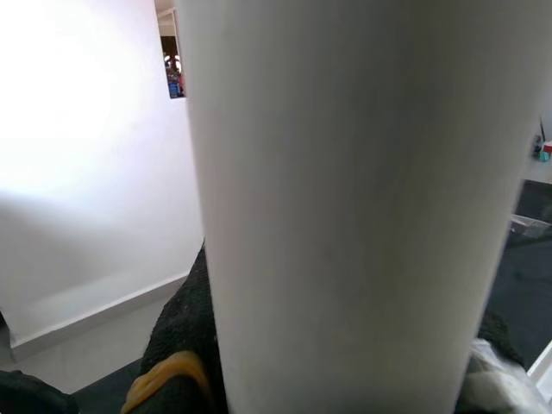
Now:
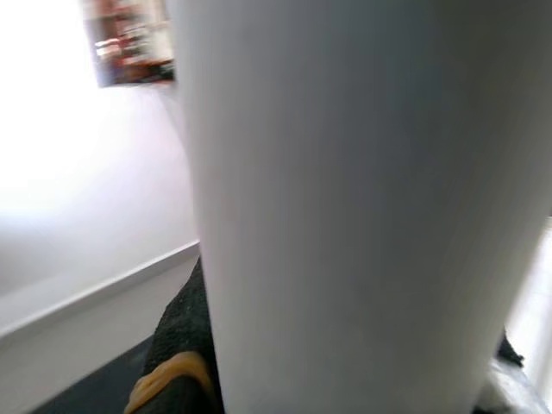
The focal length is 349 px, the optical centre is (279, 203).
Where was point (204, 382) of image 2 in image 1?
on the gripper
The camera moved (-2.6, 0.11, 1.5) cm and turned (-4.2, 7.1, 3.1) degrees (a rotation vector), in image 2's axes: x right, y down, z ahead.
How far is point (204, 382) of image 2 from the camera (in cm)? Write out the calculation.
Match in image 1: it moves with the camera, so can't triangulate
Depth by eye ≈ 6.4 cm
